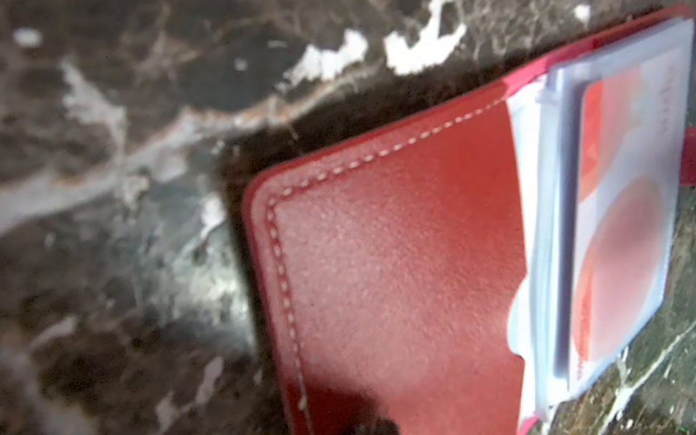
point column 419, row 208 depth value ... 9 centimetres.
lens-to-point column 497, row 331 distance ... 12 centimetres.
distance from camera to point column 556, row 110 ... 11 centimetres.
